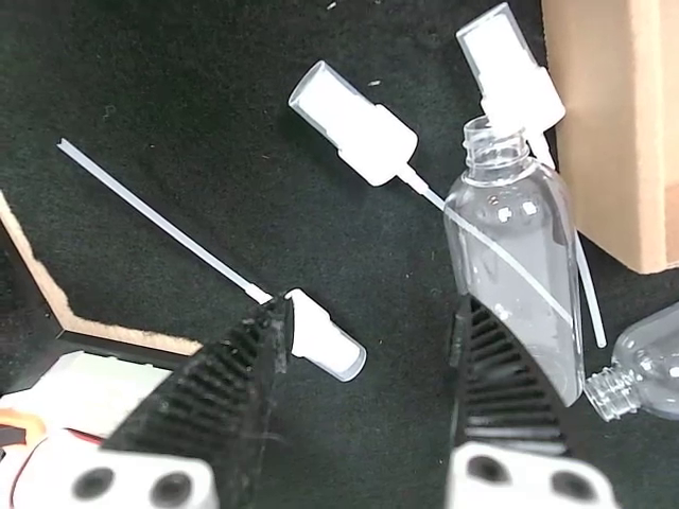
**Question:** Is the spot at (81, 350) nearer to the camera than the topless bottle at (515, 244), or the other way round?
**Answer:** Checking the topless bottle at (515, 244) against the spot at (81, 350), the one with less depth is the topless bottle at (515, 244).

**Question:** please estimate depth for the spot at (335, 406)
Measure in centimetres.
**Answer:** In this image, the depth of the spot at (335, 406) is roughly 22.8 centimetres.

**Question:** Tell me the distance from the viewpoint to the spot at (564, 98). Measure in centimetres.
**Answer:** From the viewpoint of this photo, the spot at (564, 98) is 16.2 centimetres away.

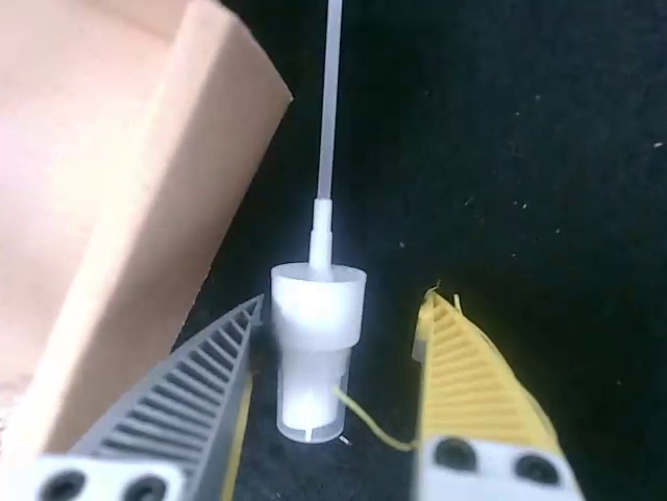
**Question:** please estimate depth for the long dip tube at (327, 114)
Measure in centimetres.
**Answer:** In this image, the depth of the long dip tube at (327, 114) is roughly 12.5 centimetres.

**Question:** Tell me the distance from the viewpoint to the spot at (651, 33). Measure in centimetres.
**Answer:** From the viewpoint of this photo, the spot at (651, 33) is 11.4 centimetres away.

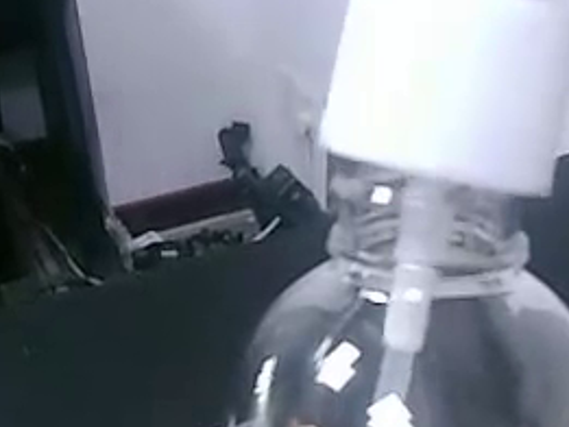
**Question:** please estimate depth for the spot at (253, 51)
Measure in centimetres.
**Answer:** In this image, the depth of the spot at (253, 51) is roughly 181.9 centimetres.

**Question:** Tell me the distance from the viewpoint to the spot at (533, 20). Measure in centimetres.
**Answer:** From the viewpoint of this photo, the spot at (533, 20) is 9.0 centimetres away.

